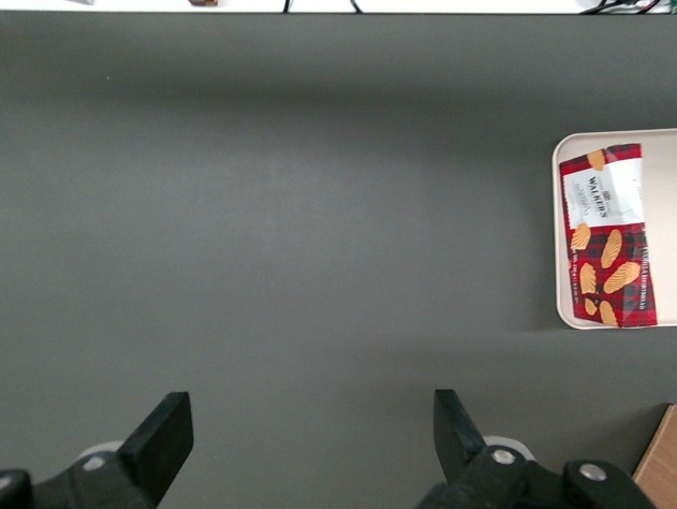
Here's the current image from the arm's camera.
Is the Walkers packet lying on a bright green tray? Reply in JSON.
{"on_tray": true, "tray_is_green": false, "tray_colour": "off-white"}
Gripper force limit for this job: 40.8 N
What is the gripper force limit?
The gripper force limit is 40.8 N.
Estimate depth: the spot located at (609, 236). Round it. Spell it out.
Forty-nine centimetres
Is pixel (233, 328) out past 80 centimetres from the camera?
No
For pixel (606, 297) and pixel (373, 416), whose distance to the camera is larger?
Pixel (373, 416)
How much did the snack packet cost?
Can't tell from the photo
How far does the camera sit from pixel (177, 334)? Round it. Spell it out.
Sixty centimetres
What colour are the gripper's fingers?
Black
